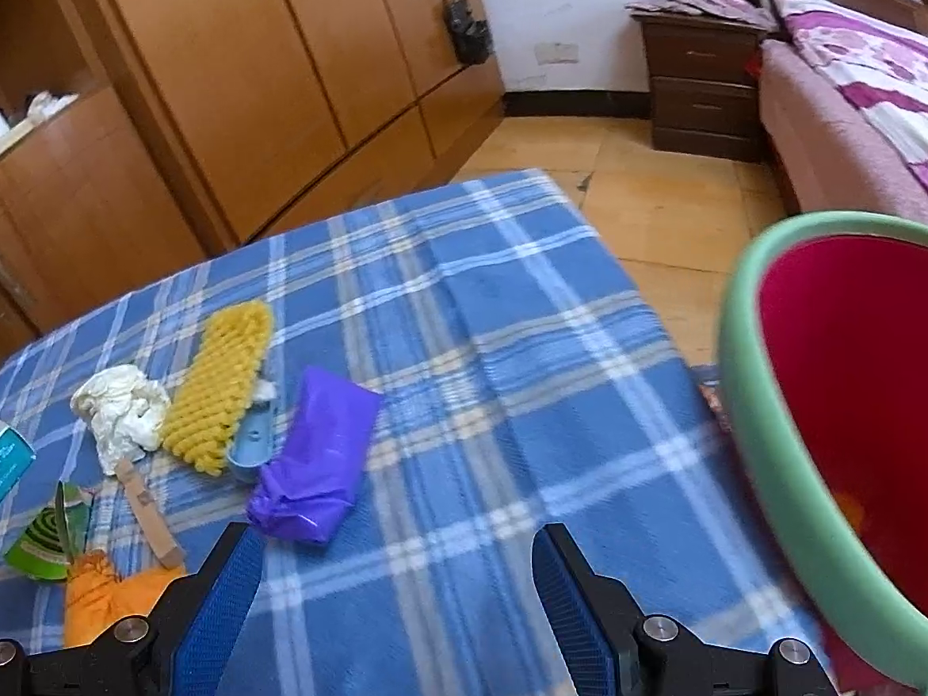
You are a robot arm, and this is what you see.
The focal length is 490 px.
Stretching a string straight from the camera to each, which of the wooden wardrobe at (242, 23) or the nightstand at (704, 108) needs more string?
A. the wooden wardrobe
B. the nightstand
B.
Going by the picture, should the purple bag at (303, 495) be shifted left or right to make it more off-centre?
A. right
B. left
B.
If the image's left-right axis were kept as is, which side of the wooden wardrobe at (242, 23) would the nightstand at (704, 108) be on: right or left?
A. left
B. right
B.
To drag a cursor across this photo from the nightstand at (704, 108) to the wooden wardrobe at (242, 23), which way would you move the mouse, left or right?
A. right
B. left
B.
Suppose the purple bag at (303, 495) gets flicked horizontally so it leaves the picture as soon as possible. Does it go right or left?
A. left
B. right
A.
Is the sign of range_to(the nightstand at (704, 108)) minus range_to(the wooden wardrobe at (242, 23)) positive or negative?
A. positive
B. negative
A.
